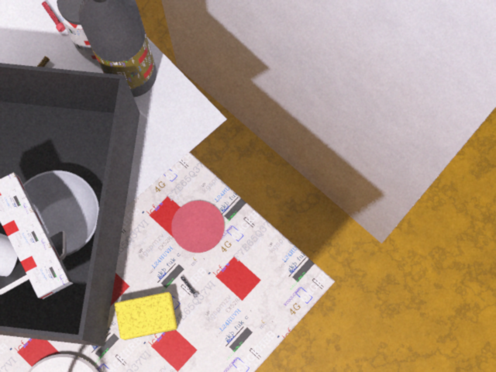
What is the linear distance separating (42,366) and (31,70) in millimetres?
464

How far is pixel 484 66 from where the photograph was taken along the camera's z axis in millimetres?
1111

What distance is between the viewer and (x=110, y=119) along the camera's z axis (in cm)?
139.3

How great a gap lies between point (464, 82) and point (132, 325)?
62.8cm

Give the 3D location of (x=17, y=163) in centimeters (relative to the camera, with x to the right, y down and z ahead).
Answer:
(-39.2, -3.8, 137.4)

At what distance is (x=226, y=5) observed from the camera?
1.669 m

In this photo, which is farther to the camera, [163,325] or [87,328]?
[163,325]

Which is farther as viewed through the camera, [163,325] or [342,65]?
[342,65]

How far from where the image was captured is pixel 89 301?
1.156m

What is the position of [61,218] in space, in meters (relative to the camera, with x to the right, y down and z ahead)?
(-0.310, 0.054, 1.346)

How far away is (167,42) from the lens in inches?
94.46

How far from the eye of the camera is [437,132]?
139.6cm

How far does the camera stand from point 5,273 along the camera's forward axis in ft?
4.090

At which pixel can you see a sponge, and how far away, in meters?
(146, 316), 1.276 meters

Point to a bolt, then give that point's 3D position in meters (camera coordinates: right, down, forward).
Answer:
(53,17), at (-0.344, -0.299, 1.432)

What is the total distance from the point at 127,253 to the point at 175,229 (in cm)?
8.9

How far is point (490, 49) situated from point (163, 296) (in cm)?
61.5

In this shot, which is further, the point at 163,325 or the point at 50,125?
the point at 50,125

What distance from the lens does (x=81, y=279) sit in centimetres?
132.4
